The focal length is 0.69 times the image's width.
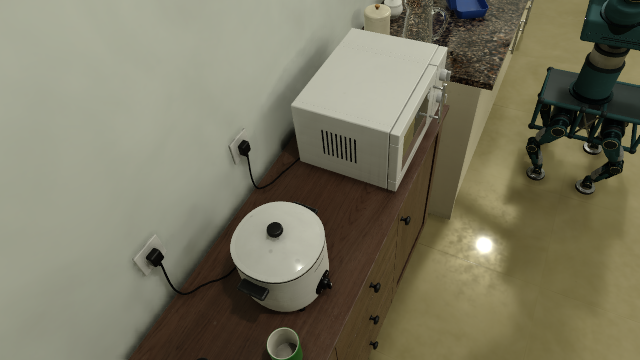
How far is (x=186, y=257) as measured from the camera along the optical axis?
1.314 meters

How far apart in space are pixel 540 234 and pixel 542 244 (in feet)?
0.196

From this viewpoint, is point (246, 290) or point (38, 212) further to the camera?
point (246, 290)

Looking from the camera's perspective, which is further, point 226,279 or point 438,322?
point 438,322

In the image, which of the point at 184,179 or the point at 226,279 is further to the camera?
the point at 226,279

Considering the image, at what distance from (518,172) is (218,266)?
190.4 centimetres

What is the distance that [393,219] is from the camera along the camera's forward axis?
4.603 feet

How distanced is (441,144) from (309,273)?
114.5cm

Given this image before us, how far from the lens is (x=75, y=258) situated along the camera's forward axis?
3.103ft

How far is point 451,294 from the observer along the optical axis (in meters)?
2.123

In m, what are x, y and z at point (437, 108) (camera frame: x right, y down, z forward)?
(0.448, -0.273, 1.713)

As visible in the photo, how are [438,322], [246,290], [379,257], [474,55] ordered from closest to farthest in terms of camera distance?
[246,290], [379,257], [474,55], [438,322]

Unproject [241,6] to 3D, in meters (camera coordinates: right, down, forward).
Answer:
(-0.208, -0.460, 1.191)

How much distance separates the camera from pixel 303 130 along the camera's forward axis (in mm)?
1443

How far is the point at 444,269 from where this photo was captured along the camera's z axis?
2.209 meters

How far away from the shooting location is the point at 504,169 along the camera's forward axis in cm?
258.2

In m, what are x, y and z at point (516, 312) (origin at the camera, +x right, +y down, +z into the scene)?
(0.894, 0.603, 2.041)

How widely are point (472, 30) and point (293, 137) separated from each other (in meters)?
0.925

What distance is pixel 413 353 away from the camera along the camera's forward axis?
6.441ft

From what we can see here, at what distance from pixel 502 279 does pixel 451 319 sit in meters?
0.334

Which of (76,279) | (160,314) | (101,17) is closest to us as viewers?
(101,17)

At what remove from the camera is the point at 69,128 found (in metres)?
0.840

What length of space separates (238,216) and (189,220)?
0.710ft
